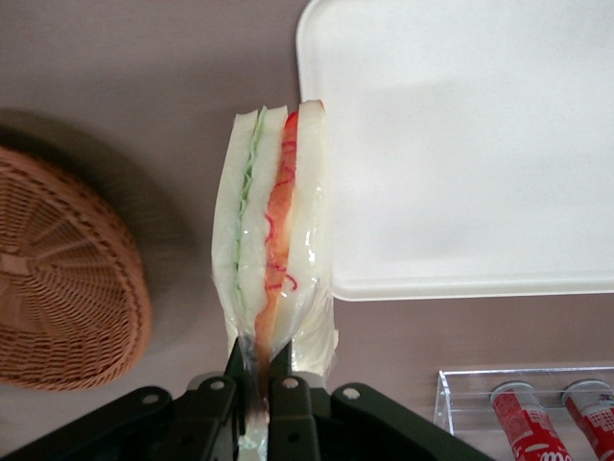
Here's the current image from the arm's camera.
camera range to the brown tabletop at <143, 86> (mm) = 292
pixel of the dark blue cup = No dark blue cup in view
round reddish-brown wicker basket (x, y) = <61, 278>
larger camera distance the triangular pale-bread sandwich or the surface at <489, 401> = surface at <489, 401>
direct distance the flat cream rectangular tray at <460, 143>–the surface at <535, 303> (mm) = 201
